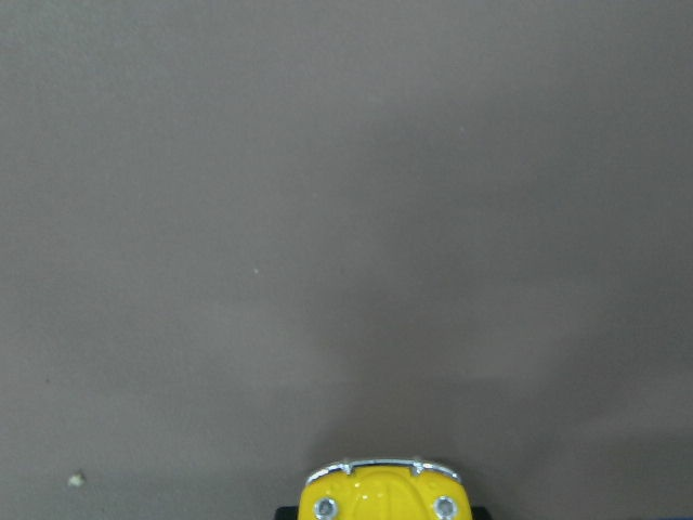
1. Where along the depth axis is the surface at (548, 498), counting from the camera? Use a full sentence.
The camera sees the surface at (548, 498) at a depth of 0.161 m.
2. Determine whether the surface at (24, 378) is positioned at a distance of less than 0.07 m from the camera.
no
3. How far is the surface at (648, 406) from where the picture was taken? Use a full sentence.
The image puts the surface at (648, 406) at a depth of 0.158 m.
